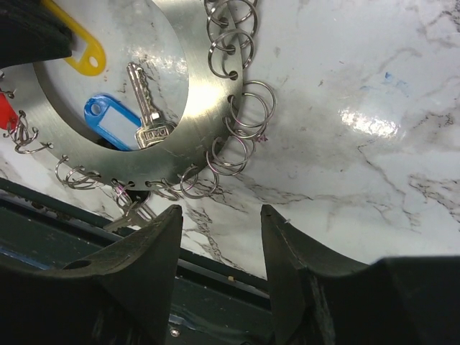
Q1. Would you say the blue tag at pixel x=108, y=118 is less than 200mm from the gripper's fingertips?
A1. yes

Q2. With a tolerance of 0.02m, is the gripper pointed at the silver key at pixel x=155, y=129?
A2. no

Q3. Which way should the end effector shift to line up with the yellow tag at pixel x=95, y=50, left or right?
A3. left

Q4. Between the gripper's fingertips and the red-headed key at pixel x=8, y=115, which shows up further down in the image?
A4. the gripper's fingertips

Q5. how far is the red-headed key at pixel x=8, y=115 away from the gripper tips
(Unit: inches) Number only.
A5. 6.0

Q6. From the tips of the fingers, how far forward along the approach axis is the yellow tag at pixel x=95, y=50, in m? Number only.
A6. 0.065

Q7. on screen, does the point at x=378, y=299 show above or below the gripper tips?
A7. below

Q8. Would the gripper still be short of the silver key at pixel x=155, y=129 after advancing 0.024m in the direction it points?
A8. yes

